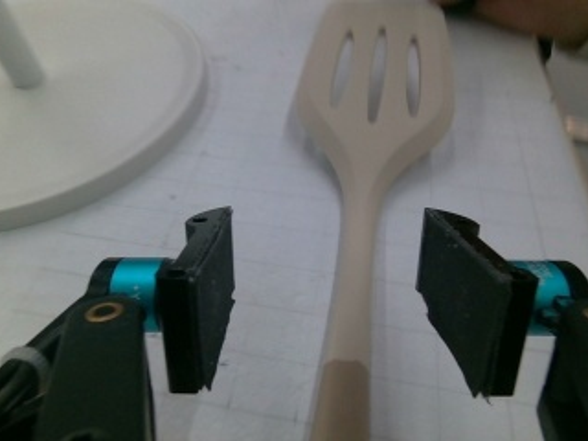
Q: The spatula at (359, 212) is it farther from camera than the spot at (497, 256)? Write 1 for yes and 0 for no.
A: 1
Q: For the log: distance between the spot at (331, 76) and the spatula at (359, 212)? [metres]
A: ~0.07 m
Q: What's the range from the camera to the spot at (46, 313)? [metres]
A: 0.16 m.
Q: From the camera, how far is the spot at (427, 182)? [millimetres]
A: 200 mm or so.
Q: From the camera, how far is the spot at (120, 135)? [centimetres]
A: Approximately 20 cm.
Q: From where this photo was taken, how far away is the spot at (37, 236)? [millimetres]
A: It's about 182 mm away.
